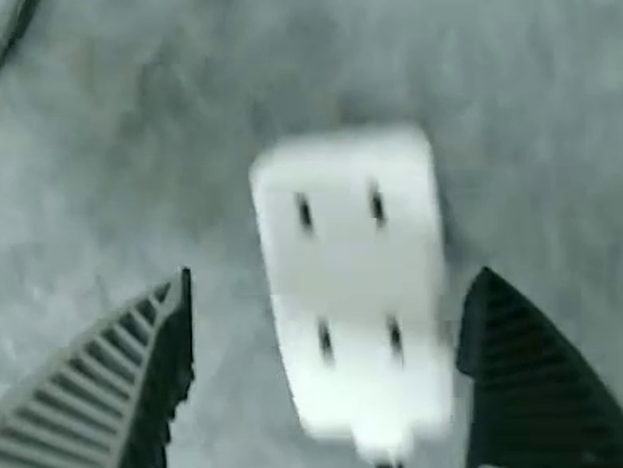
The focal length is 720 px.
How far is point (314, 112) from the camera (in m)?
0.138
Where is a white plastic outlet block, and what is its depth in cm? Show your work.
Pixel: (346, 199)
Endpoints: (275, 309), (446, 285)
Size in the image = √((446 - 275)² + (309 - 285)²) = 173 px
True size ≈ 3.0 cm
Distance = focal length × true size / size in the image = 720 × 3.0 / 173 = 12.5 cm
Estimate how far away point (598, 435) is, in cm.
8.5
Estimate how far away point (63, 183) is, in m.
0.154
